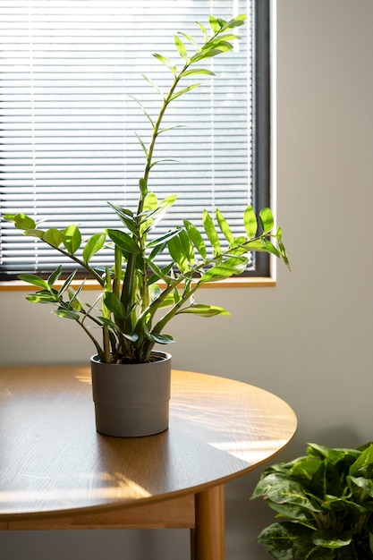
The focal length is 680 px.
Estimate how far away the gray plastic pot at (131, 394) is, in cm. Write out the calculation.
Edges: (152, 352), (152, 435)
Physical size ≈ 16.2 cm
Apparent size = 435 − 352 = 83 px
Distance = focal length × physical size ÷ apparent size = 680 × 16.2 ÷ 83 = 132.7 cm
